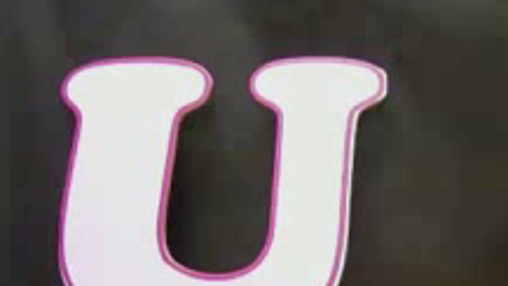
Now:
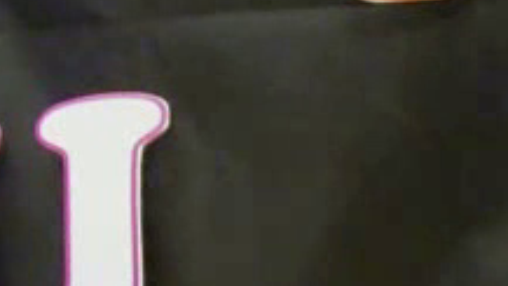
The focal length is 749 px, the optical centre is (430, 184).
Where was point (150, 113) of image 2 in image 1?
[369, 82]
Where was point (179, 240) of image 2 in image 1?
[381, 207]
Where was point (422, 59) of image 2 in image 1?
out of view
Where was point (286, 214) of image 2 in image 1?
[487, 194]
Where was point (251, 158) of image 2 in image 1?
[460, 136]
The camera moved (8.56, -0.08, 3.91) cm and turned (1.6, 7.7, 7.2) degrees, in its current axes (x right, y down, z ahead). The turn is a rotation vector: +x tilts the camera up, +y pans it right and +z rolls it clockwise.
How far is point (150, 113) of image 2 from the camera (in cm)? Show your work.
Same point in image 1: (369, 82)
Lens distortion: too large to triangulate
Estimated depth ≈ 60.6 cm
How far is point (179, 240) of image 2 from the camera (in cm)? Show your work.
Same point in image 1: (381, 207)
Lens distortion: too large to triangulate
Estimated depth ≈ 61.8 cm
